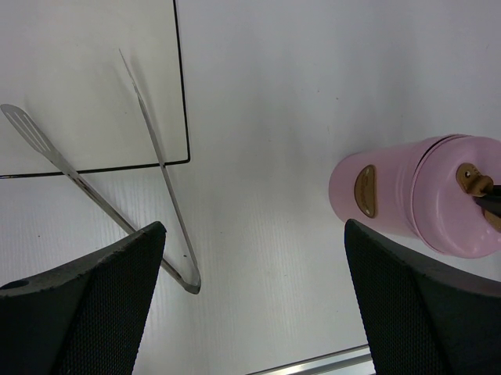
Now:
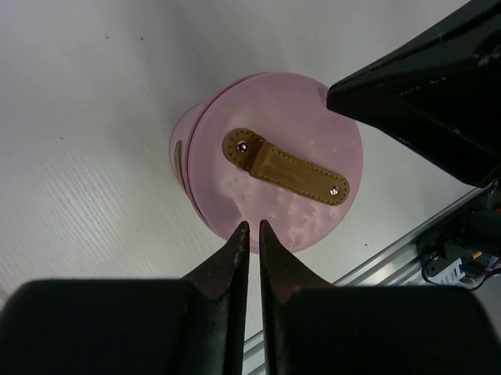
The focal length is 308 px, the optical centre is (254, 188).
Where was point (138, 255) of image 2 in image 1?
[282, 241]
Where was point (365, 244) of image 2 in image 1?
hidden
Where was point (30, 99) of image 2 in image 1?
[262, 112]
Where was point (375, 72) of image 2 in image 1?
moved
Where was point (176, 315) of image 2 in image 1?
on the gripper
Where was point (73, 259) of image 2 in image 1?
[240, 226]
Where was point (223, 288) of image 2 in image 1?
on the gripper
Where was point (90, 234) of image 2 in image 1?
[258, 212]
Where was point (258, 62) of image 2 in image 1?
[401, 137]
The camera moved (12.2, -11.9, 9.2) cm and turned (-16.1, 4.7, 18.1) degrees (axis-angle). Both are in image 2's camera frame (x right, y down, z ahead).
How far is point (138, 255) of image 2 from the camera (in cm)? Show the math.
Same point in image 1: (282, 241)
Lens distortion: small
Corrected for the turn = (282, 241) rotated by (16.1, -4.7, -18.1) degrees = (258, 148)
Disparity in x = 258 - 138 = 120 px
Pixels from centre = 258 - 254 = 4 px
Depth = (focal length · move right - pixels from centre · move ahead) / disparity = (308 · 12.2 - 4 · 9.2) / 120 = (3757.6 - 36.8) / 120 = 3720.8 / 120 = 31.0 cm
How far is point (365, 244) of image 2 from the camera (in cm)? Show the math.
Same point in image 1: hidden, so can't triangulate
Depth by eye ≈ 40.9 cm
